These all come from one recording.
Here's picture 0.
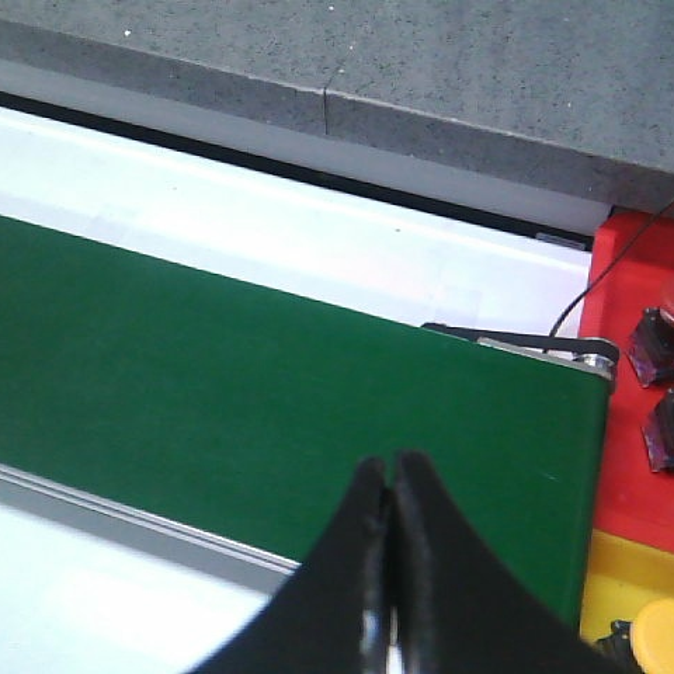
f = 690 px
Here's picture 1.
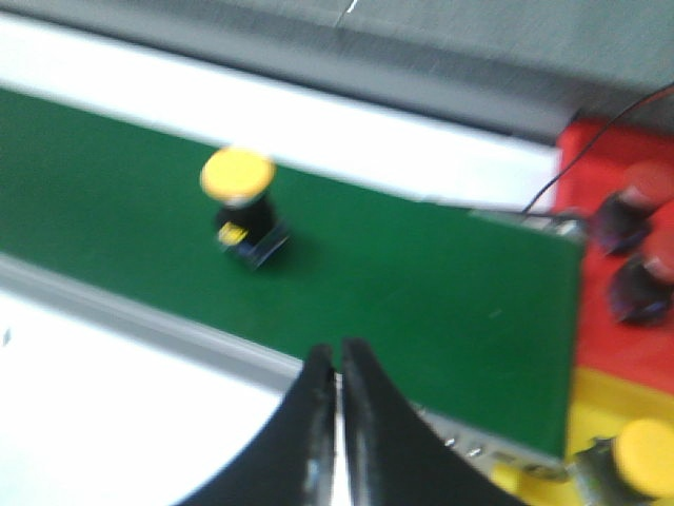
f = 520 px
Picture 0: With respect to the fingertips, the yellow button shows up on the right side of the frame.
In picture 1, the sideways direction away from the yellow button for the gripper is right.
